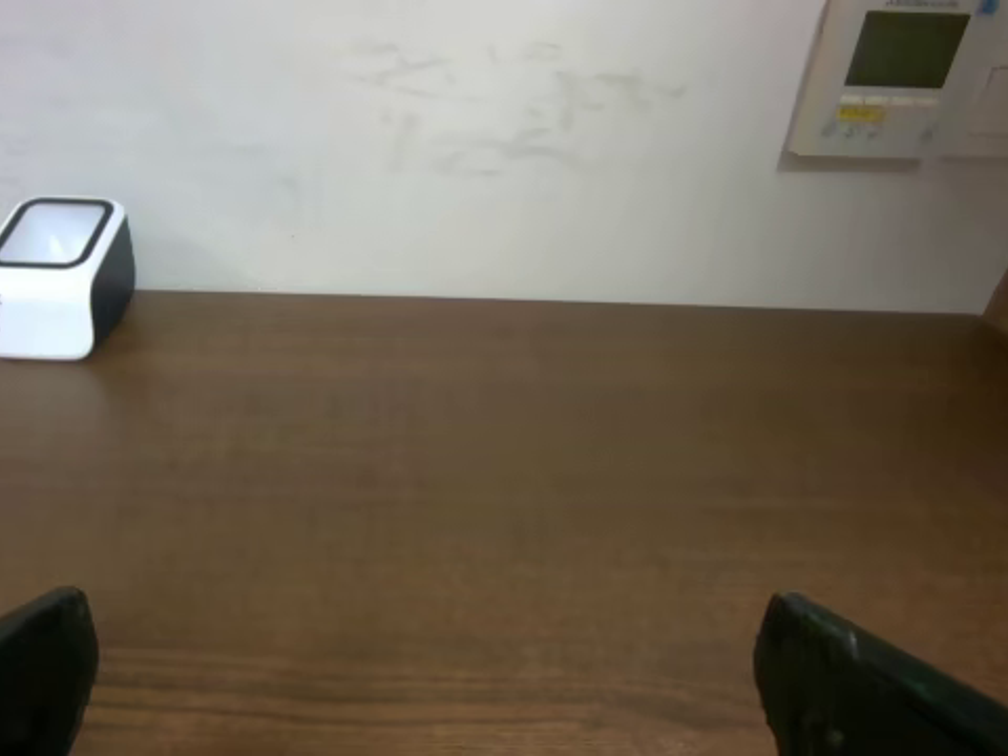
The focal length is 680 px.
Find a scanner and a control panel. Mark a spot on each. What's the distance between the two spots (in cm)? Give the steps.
Scanner: pixel (51, 278), depth ≈ 47.9 cm
Control panel: pixel (933, 78), depth ≈ 53.8 cm
Gap in the image plane ≈ 69.1 cm
Depth gap = 53.8 − 47.9 = 5.9 cm
Straight-line distance = √(gap in the image plane² + depth gap²) = √(69.1² + 5.9²) = 69.4 cm
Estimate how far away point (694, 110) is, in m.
0.552
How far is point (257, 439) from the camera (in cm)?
42.4
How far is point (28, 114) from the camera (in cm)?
54.7
